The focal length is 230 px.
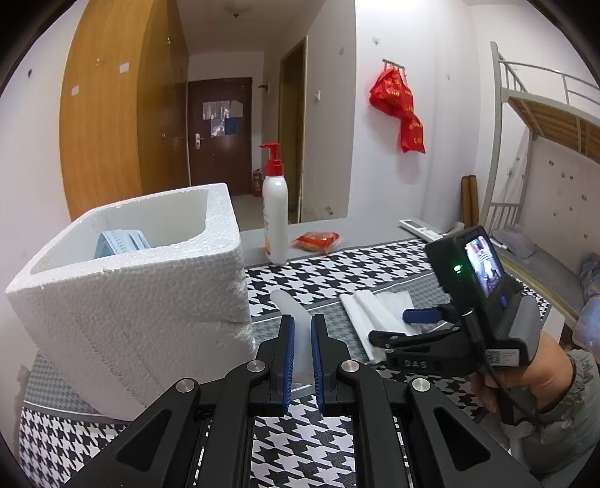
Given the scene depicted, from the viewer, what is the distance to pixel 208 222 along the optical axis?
12.6 cm

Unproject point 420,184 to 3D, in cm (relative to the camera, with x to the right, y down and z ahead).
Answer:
(94.8, -61.2, 159.3)

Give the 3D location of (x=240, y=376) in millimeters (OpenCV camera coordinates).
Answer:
(-22, 41, 73)

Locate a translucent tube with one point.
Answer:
(296, 323)

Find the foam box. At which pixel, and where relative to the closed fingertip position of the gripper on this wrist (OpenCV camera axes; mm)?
(131, 293), offset (-80, -20, -44)

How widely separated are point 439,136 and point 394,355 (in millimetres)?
1978

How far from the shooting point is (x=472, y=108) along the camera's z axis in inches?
55.04

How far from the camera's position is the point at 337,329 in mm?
268

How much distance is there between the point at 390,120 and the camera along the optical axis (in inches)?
49.15

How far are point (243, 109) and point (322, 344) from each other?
3.904 metres

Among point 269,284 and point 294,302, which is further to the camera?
point 269,284

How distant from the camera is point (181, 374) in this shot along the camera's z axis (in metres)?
0.122

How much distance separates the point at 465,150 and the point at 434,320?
2.268 meters

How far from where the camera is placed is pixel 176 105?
1.930m

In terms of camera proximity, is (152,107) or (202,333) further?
(152,107)

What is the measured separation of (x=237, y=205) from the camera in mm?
3175

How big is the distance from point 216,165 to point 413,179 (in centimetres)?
298.0

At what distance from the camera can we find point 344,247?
0.458 metres

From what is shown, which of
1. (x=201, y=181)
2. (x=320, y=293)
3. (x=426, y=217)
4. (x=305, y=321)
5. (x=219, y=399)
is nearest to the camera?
(x=219, y=399)
